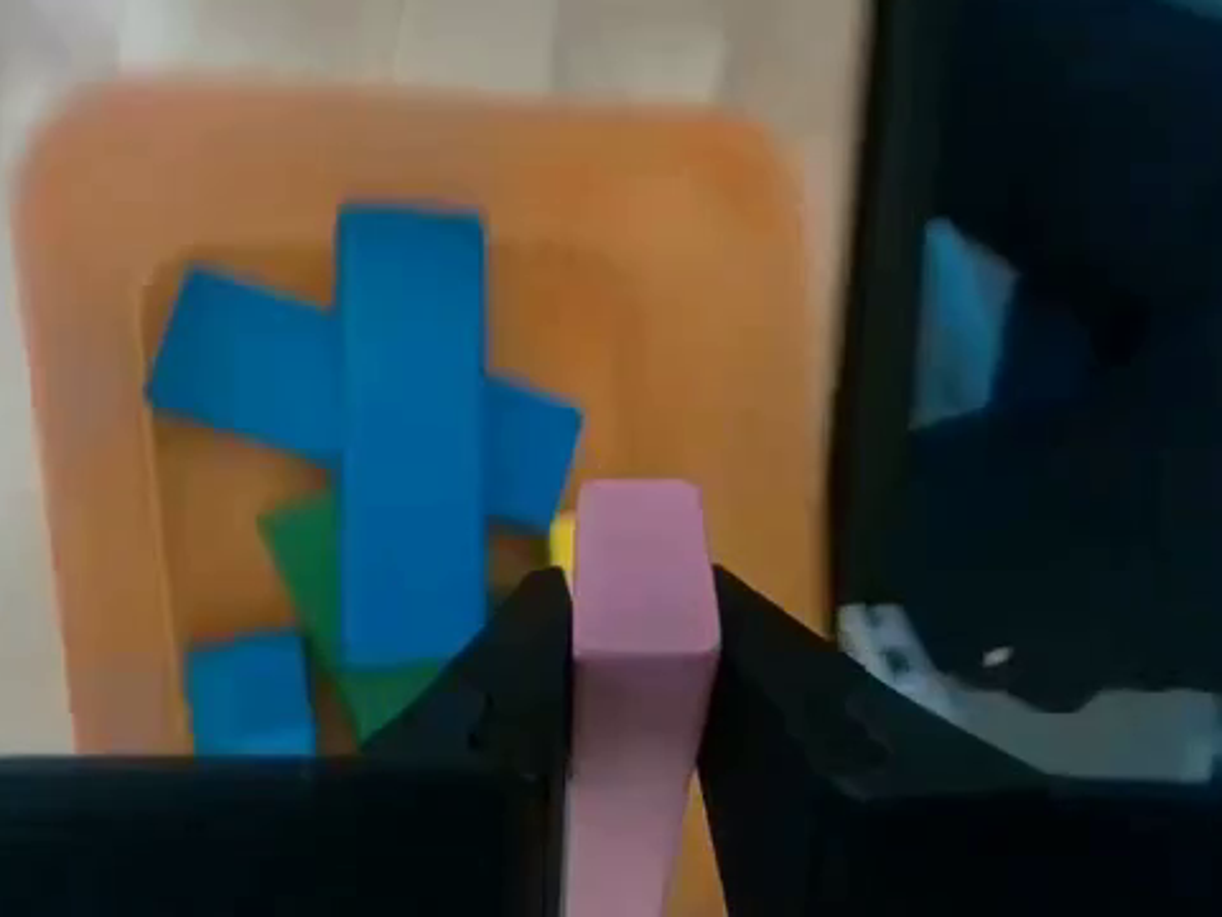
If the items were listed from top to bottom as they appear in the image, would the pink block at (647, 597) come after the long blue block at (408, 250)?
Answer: yes
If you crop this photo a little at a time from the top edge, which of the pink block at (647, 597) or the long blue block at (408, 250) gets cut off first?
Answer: the long blue block
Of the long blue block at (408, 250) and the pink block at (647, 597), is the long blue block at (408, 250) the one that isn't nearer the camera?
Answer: yes
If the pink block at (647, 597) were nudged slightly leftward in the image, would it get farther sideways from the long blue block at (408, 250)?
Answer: no
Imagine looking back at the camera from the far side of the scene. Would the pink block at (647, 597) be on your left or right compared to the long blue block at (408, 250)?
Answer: left
